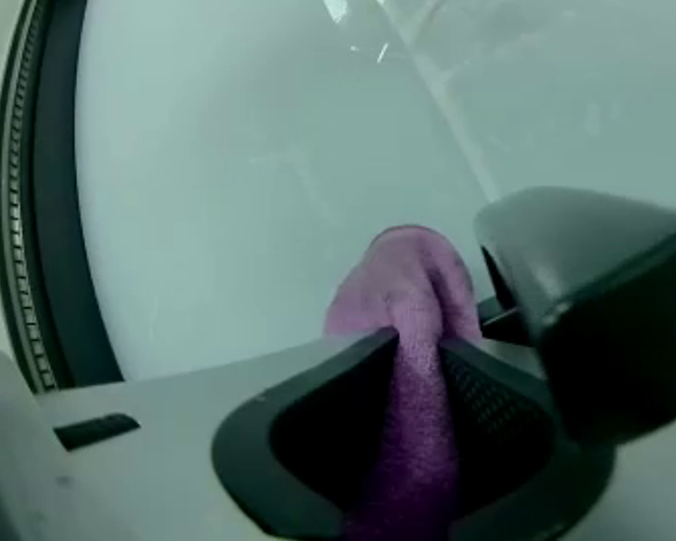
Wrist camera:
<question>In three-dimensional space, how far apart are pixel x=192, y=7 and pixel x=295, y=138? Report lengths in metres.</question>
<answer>0.197 metres</answer>
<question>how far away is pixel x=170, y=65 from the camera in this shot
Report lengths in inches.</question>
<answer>9.5 inches</answer>
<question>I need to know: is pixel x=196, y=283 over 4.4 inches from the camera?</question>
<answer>yes</answer>
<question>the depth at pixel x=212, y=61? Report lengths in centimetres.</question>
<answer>21.6 centimetres</answer>
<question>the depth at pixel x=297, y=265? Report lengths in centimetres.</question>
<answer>20.7 centimetres</answer>
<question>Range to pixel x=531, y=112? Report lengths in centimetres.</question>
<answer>12.7 centimetres</answer>
